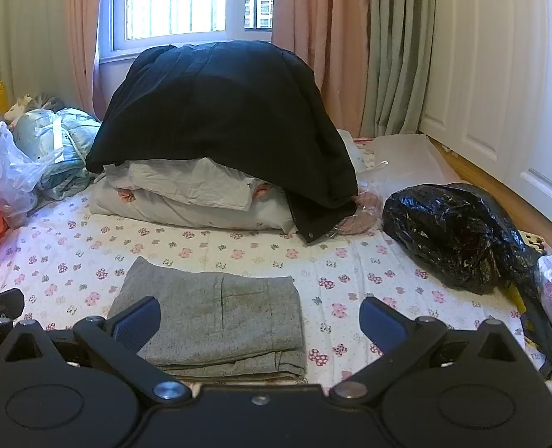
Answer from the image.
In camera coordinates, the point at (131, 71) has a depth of 0.792 metres.
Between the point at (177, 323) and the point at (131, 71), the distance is 0.783 metres.
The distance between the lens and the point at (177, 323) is 0.421 metres.
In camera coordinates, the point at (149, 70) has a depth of 0.742 metres.
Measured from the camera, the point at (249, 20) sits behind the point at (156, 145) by 0.581 metres.
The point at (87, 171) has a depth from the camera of 0.828 metres.
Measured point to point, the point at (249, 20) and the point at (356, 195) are 1.066 metres apart.
